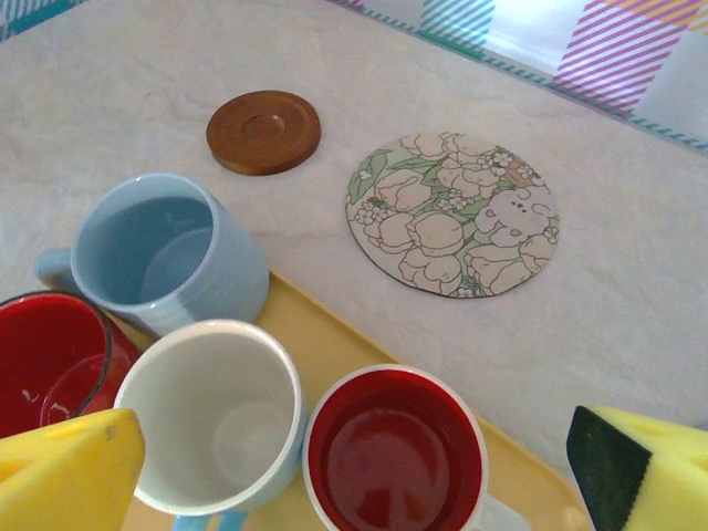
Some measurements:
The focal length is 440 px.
**Question:** If the box drawn around the red-lined cup at [393, 449] is expanded until it covers the white cup at [208, 412] too, which vertical edge of the box stays where it was, the right or left one?
**Answer:** right

**Question:** In a top-bottom mirrored copy of this photo, which side shows the blue cup at [160, 249], left or right?
**Answer:** left

**Question:** Which direction, right or left as seen by the camera, moves the white cup at [208, 412] horizontally farther from the red-lined cup at [393, 449]?
**Answer:** left

**Question:** Turn the image upside down: which of the blue cup at [160, 249] or the white cup at [208, 412] would now appear higher?
**Answer:** the white cup

